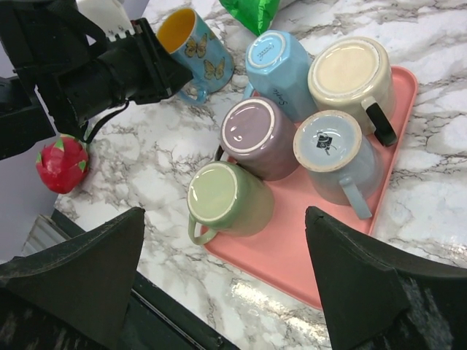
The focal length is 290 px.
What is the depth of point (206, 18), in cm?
58.4
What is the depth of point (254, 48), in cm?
34.0
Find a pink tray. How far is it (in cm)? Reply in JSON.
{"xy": [274, 255], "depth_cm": 36.9}
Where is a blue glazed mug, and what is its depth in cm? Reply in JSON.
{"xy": [187, 25], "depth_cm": 44.7}
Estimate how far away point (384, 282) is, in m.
0.069
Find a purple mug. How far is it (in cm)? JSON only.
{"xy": [257, 133], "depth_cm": 33.4}
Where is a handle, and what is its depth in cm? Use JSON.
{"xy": [352, 192], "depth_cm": 28.7}
